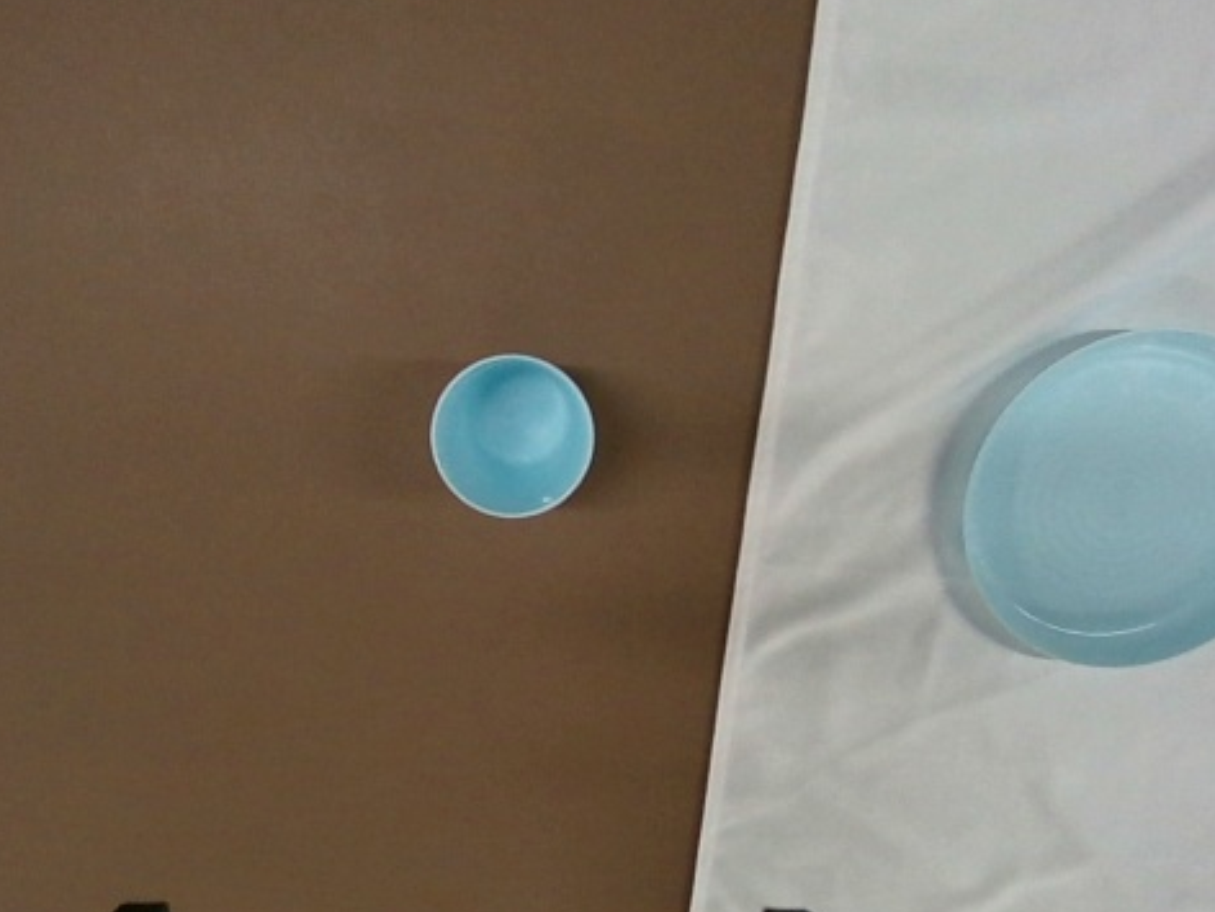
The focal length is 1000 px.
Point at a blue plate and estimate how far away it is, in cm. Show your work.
Location: (1141, 493)
Opposite edges: (1140, 333), (1140, 663)
Span in pixels = 663 - 333 = 330 px
Actual span ≈ 18.2 cm
Distance = focal length * actual span / span in pixels = 1000 * 18.2 / 330 = 55.2 cm
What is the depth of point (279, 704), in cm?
59.9
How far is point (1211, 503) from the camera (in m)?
0.539
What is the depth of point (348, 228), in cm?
52.4
